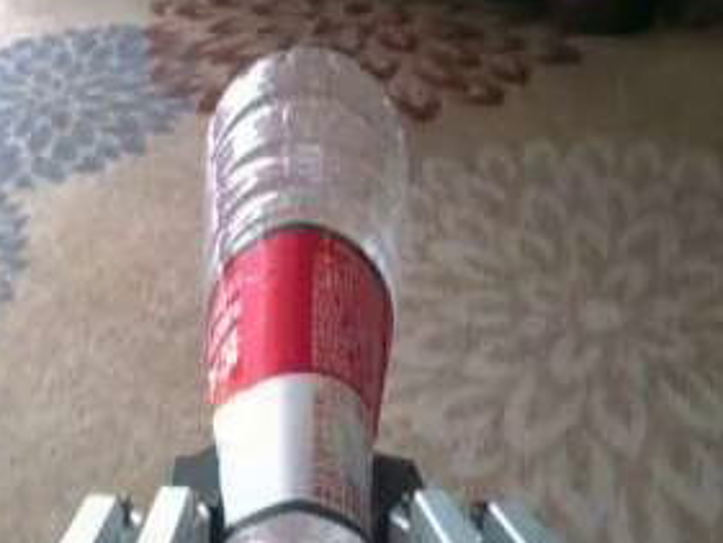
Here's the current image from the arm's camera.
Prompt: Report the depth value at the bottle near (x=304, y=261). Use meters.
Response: Looks like 0.196 m.

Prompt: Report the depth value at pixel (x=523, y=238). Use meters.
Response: Looks like 0.703 m.

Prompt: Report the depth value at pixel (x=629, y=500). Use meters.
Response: Looks like 0.510 m.

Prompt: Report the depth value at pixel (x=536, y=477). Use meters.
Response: Looks like 0.524 m.

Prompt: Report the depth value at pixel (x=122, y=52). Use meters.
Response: Looks like 1.024 m.

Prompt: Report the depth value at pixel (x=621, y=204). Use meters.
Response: Looks like 0.729 m.

